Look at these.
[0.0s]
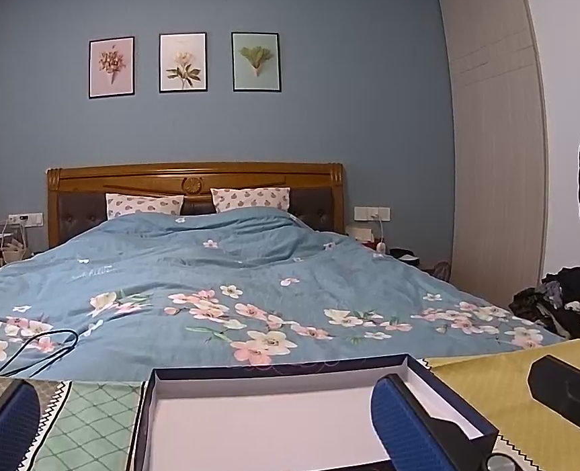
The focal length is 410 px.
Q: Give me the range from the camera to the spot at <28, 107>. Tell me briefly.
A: Close to 2.18 meters.
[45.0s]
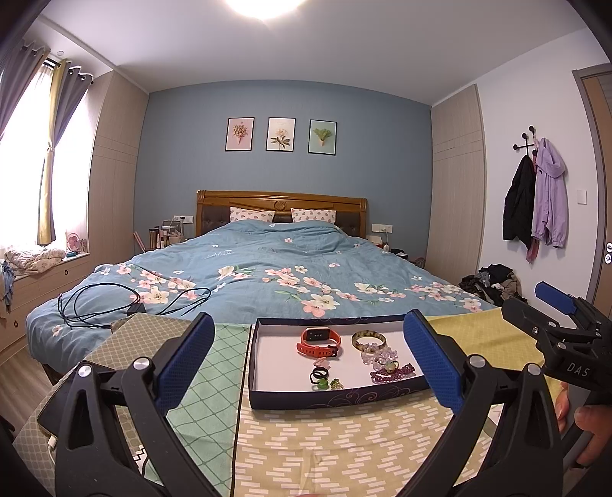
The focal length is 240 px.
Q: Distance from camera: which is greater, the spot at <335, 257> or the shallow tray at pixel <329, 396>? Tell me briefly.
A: The spot at <335, 257>, I'd say.
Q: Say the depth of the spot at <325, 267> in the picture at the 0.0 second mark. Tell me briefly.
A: It's roughly 1.52 meters from the lens.
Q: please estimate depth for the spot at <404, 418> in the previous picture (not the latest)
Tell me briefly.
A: It's roughly 0.10 meters from the lens.
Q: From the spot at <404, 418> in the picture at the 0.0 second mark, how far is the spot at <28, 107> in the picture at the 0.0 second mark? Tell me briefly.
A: About 2.81 meters apart.
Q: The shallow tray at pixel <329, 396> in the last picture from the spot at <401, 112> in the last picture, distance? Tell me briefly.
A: My estimate is 3.01 meters.
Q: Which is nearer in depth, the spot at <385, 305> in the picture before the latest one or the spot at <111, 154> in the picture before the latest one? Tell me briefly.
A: The spot at <385, 305> in the picture before the latest one is closer.
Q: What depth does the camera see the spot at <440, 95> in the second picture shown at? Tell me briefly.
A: Looks like 2.02 meters.
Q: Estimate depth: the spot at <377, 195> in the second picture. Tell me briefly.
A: 2.51 meters or so.
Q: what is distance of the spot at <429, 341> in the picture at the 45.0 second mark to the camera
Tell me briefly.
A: Around 0.08 meters.
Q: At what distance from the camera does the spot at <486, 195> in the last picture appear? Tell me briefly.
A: It's about 1.64 meters away.
